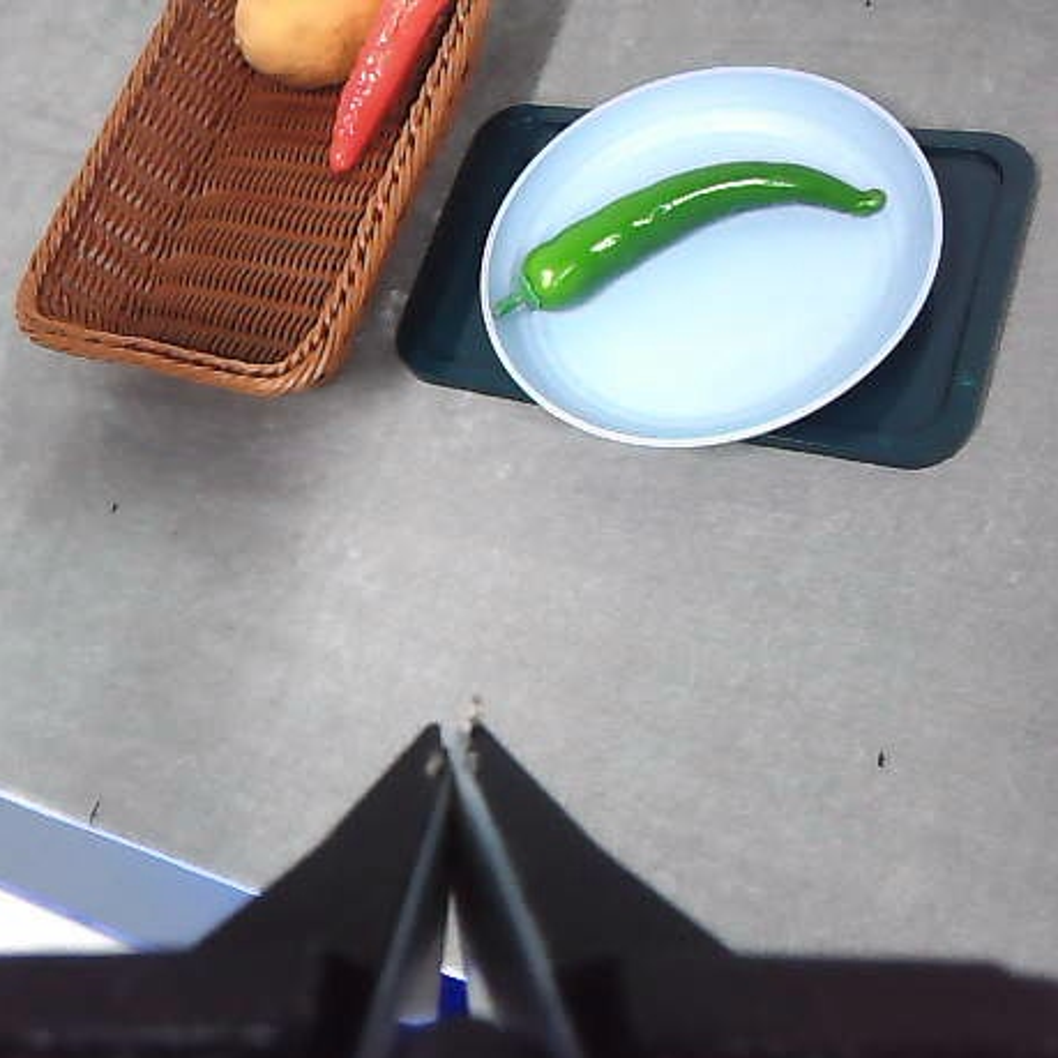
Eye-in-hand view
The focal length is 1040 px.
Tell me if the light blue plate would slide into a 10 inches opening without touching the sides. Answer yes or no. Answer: yes
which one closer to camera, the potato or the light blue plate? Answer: light blue plate
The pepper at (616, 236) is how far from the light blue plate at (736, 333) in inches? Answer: 2.7
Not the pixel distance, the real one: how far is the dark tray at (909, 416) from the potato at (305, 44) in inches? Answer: 13.9
